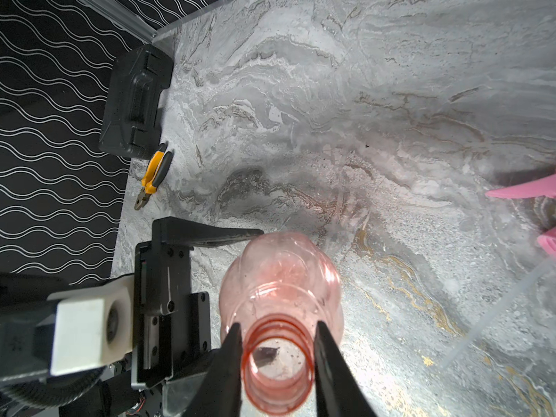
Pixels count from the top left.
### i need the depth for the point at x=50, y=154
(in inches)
22.1 in.

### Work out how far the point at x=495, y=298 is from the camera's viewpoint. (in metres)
0.207 m.

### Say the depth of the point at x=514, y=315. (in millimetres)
199 mm.

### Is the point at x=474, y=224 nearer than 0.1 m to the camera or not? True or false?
False.

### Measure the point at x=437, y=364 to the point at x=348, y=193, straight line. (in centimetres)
18.4 cm.

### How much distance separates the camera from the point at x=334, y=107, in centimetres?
31.2 cm.

